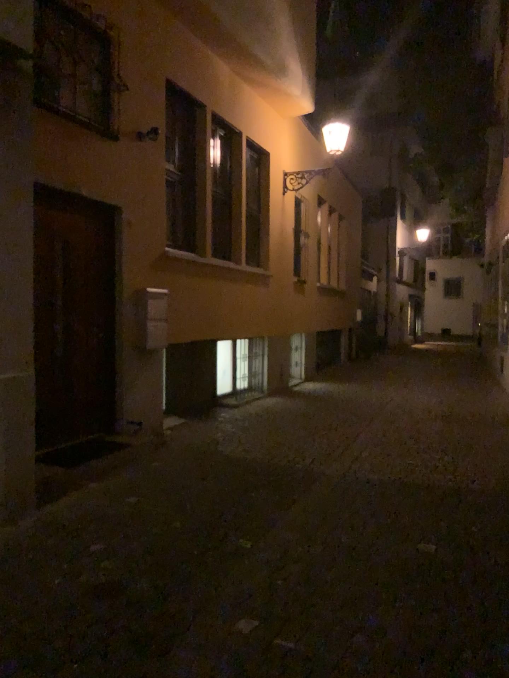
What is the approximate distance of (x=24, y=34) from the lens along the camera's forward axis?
386cm

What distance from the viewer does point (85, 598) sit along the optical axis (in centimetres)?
293

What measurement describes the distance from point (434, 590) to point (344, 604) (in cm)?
53

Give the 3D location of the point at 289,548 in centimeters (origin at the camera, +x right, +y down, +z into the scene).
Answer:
(23, 138, 363)

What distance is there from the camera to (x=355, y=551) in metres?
3.58

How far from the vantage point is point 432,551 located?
357cm

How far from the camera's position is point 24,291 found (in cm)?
391

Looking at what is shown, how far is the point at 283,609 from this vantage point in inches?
114

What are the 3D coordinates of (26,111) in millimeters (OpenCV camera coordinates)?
(-1483, -1441, 3717)

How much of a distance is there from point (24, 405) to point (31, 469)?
467 millimetres

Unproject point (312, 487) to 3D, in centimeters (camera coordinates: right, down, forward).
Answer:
(50, 132, 482)

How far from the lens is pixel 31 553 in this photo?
3359mm

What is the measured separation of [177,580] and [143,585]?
197mm

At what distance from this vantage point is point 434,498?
4551 millimetres

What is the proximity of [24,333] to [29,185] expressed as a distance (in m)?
1.02

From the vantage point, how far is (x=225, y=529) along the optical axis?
389 cm
